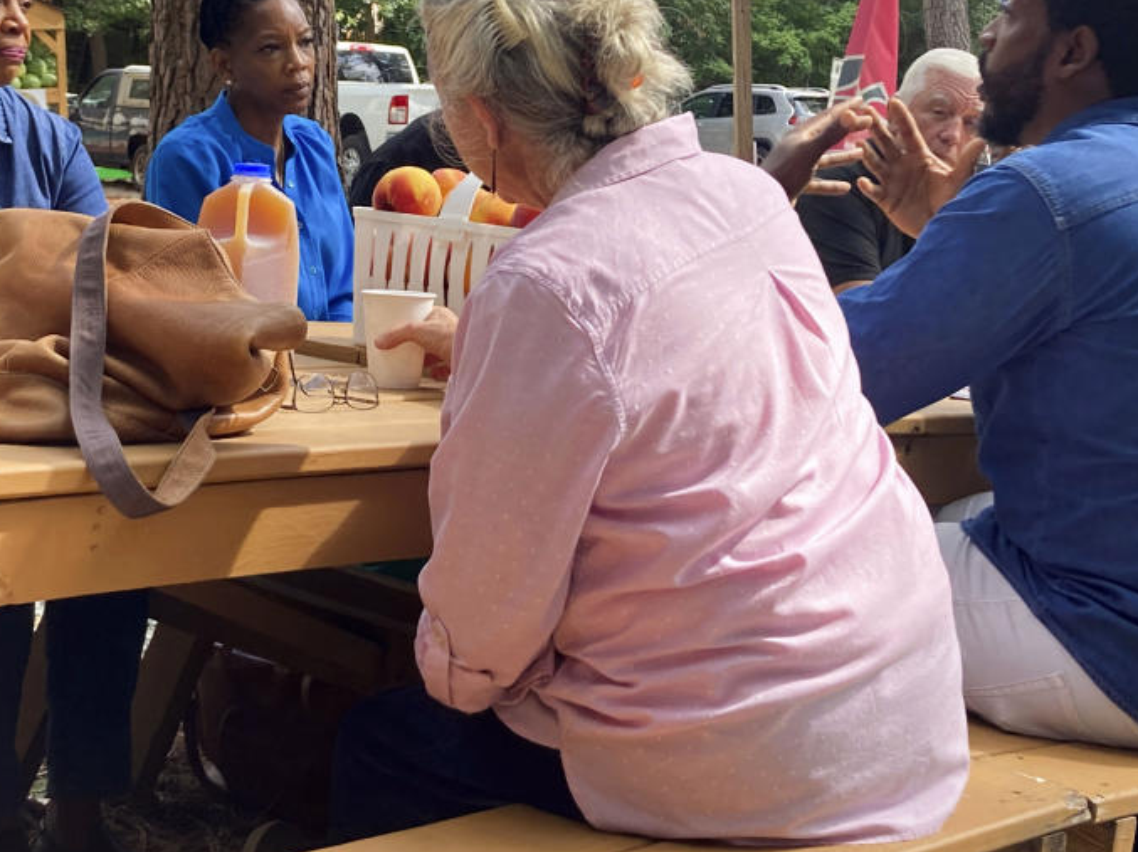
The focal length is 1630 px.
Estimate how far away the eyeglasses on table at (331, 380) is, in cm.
246.1
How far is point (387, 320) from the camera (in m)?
2.512
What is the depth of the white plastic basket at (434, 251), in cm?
259.4
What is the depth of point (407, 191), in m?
2.711
